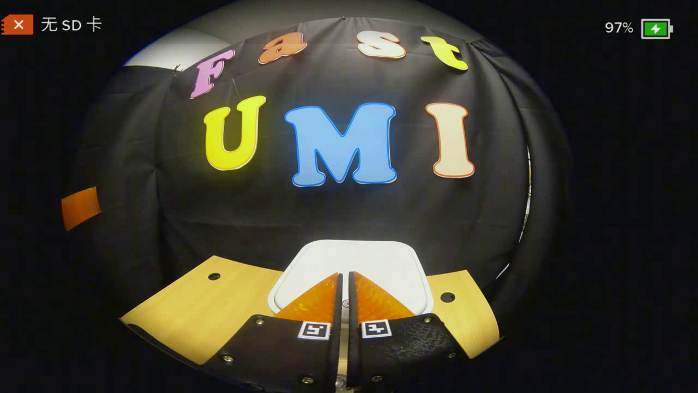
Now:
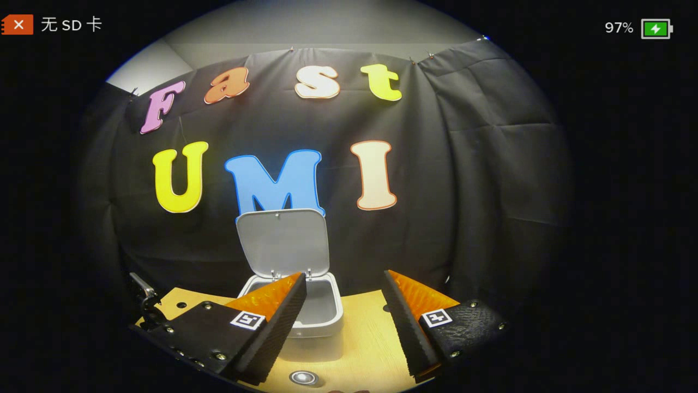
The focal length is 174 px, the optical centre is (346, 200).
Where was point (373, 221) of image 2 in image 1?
[447, 192]
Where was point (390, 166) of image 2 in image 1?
[467, 132]
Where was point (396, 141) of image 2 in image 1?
[471, 107]
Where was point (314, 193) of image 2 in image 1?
[387, 150]
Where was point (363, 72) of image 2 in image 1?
[425, 41]
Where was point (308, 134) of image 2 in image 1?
[378, 89]
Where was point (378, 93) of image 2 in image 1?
[444, 60]
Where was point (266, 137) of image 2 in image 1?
[332, 91]
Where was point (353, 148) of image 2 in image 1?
[429, 108]
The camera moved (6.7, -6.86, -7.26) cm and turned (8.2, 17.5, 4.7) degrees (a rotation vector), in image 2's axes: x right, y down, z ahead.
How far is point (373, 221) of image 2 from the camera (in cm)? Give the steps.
Same point in image 1: (447, 192)
Lens distortion: too large to triangulate
Depth ≈ 68.2 cm
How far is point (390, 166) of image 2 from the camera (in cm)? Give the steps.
Same point in image 1: (467, 132)
Lens distortion: too large to triangulate
Depth ≈ 67.8 cm
